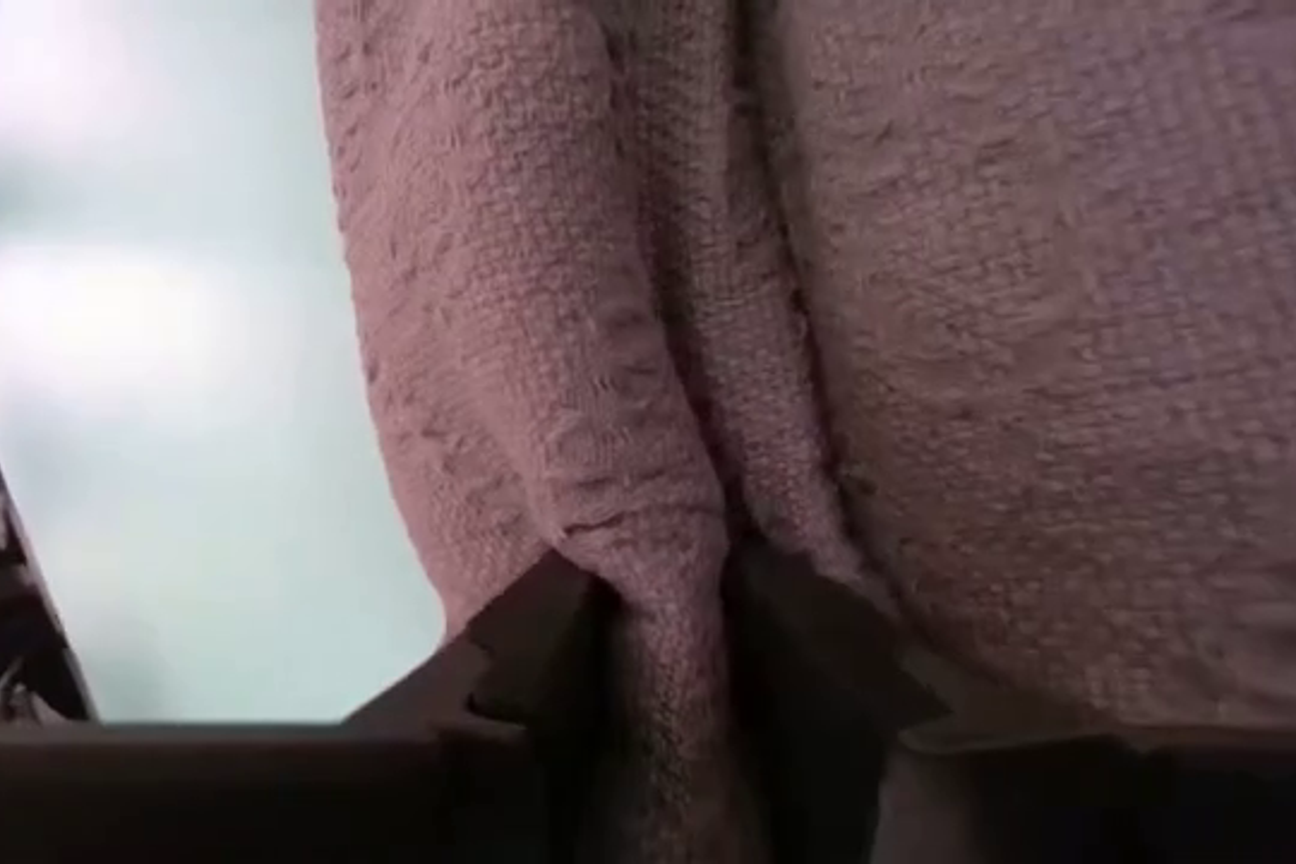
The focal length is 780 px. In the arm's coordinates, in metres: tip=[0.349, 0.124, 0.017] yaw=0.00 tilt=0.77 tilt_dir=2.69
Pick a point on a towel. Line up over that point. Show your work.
Towel: pixel (666, 541)
Spot straight below the gripper: (720, 549)
Offset right in the picture ≈ 0.011 m (measured parallel to the ground, though from here the point appears left of the landing spot)
Offset up in the picture ≈ 0.007 m
Picture right, in the arm's axes = (cos(yaw), sin(yaw)) = (cos(0.00), sin(0.00)) = (1.000, 0.000)
Picture up, in the arm's axes = (-sin(yaw), cos(yaw)) = (0.000, 1.000)
Move = offset right · picture right + offset up · picture up = 0.011 · (1.000, 0.000) + 0.007 · (0.000, 1.000) = (0.011, 0.007) m
Target = tip + move = (0.349, 0.124) + (0.011, 0.007) = (0.360, 0.131) m
Length of the move = √(0.011² + 0.007²) = 0.013 m
Lined up before the move (within 0.02 m)? 0.013 < 0.02, so yes
